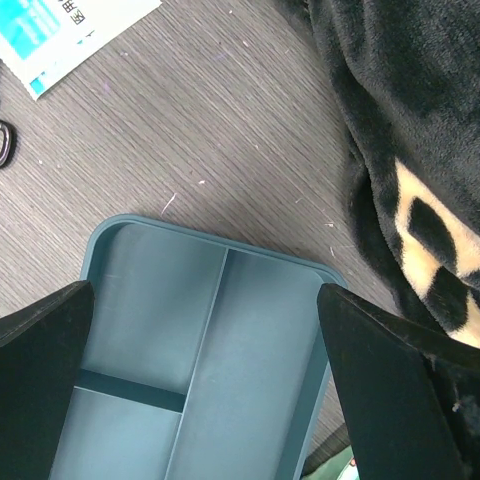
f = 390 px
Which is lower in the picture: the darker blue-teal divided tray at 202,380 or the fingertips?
The darker blue-teal divided tray at 202,380

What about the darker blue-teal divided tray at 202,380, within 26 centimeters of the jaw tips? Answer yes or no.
Yes

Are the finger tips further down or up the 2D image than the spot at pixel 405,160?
Down

